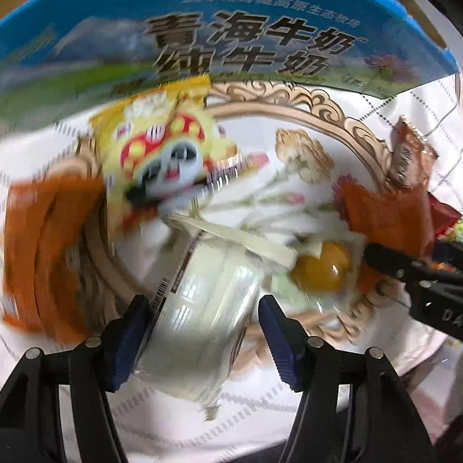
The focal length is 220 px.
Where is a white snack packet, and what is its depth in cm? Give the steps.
Pixel: (201, 319)
Edges: (160, 310), (239, 338)
Apparent span = √((239 - 160)² + (338 - 310)²) = 84 px
Actual span ≈ 4.0 cm
Depth = focal length · actual span / apparent span = 220 · 4.0 / 84 = 10.5 cm
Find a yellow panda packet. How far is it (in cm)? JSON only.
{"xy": [164, 153], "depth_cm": 13.7}
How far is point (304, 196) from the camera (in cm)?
15.0
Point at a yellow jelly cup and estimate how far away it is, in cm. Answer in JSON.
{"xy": [323, 265], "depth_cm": 12.4}
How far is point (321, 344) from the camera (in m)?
0.067
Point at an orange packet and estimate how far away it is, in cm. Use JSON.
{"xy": [46, 250], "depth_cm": 11.4}
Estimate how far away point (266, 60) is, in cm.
11.7
